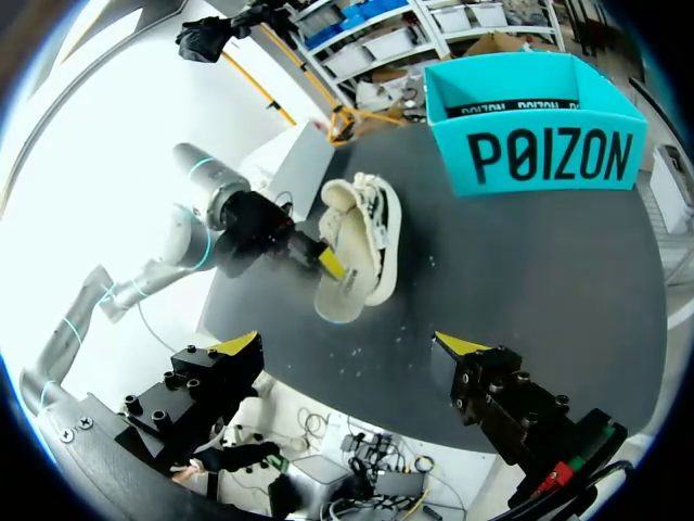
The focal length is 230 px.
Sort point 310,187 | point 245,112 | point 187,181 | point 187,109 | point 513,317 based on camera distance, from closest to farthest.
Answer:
1. point 513,317
2. point 187,181
3. point 310,187
4. point 187,109
5. point 245,112

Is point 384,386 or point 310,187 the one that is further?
point 310,187

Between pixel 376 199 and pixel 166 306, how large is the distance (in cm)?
151.7

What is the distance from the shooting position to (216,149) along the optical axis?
145.2cm

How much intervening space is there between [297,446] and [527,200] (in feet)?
5.088

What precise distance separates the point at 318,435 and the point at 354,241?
1.229m

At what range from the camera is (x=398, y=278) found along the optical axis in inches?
14.23

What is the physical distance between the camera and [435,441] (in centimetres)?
21.0

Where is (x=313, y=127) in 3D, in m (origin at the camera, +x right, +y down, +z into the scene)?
(-0.104, -0.390, 0.608)

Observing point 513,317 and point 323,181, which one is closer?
point 513,317

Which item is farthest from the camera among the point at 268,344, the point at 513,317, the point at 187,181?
the point at 268,344

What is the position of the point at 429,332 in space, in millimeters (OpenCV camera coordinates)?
(113, 105, 293)

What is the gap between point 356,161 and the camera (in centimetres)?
59.3

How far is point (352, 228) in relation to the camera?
1.174ft

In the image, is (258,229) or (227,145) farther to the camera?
(227,145)

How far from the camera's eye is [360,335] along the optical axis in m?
0.351

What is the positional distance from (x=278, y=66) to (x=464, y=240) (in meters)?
2.295

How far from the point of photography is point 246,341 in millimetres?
98

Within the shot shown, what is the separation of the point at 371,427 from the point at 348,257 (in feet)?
2.884

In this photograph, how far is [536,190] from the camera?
10.89 inches

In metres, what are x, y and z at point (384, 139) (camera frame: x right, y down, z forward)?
(0.100, -0.327, 0.574)

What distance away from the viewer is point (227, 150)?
152.7 cm

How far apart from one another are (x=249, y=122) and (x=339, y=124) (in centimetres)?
96.2
